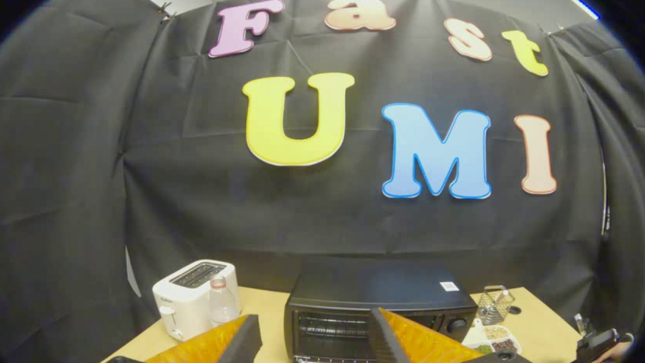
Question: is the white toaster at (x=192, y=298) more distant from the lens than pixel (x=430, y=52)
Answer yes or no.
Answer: no

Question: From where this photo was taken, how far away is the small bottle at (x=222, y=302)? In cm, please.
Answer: In this image, the depth of the small bottle at (x=222, y=302) is roughly 40.2 cm.

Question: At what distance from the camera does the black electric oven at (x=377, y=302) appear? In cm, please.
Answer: The camera sees the black electric oven at (x=377, y=302) at a depth of 37.2 cm.

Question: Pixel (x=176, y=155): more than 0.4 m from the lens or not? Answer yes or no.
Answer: yes

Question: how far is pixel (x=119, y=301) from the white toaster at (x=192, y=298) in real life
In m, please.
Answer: Taking depth into account, the white toaster at (x=192, y=298) and pixel (x=119, y=301) are 0.571 m apart.

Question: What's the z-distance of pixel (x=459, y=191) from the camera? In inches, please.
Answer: Pixel (x=459, y=191) sits 26.4 in from the camera.

